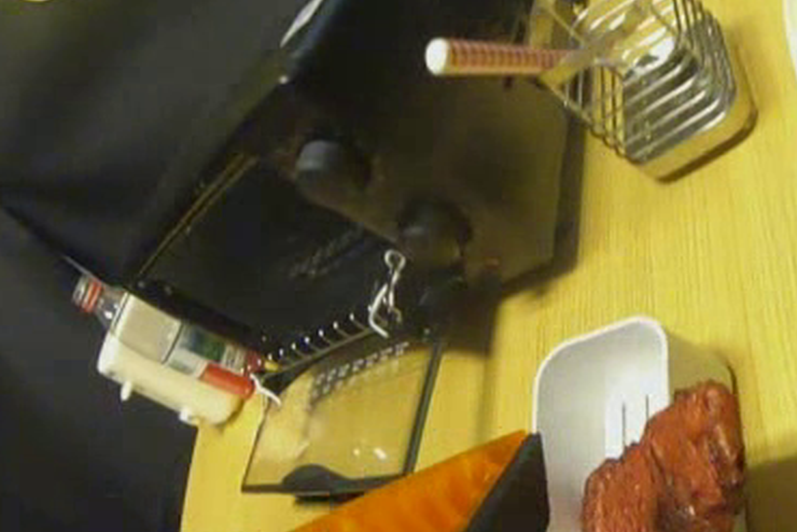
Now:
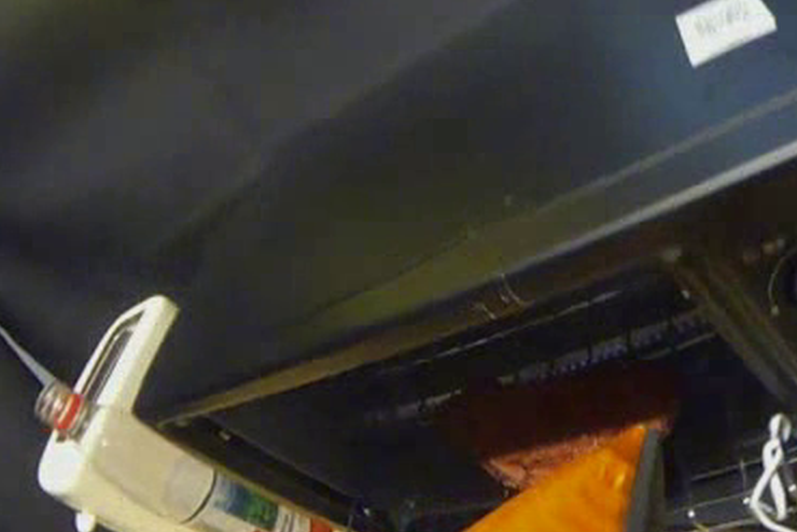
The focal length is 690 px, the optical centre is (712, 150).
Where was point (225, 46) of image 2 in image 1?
[187, 29]
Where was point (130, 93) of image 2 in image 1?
[135, 74]
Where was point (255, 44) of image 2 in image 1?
[205, 24]
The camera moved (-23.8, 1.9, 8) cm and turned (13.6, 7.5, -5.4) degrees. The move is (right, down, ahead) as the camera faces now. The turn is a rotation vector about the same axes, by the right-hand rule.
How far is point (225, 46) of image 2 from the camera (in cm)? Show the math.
Match in image 1: (187, 29)
Lens distortion: too large to triangulate
Depth ≈ 43.2 cm
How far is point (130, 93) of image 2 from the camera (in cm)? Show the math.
Match in image 1: (135, 74)
Lens distortion: too large to triangulate
Depth ≈ 42.8 cm
